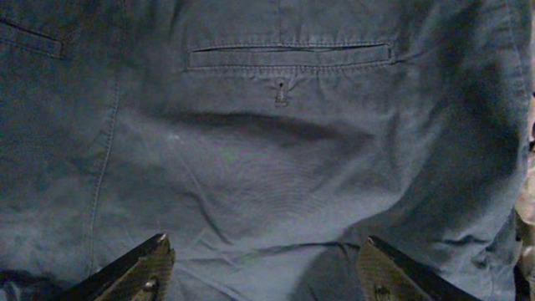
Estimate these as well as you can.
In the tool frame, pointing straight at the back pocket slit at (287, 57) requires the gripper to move up.
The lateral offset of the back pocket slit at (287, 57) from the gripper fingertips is 1.6 cm to the right.
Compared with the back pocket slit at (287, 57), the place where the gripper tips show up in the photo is lower.
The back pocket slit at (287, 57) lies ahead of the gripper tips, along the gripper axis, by 14.4 cm.
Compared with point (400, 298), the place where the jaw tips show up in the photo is higher.
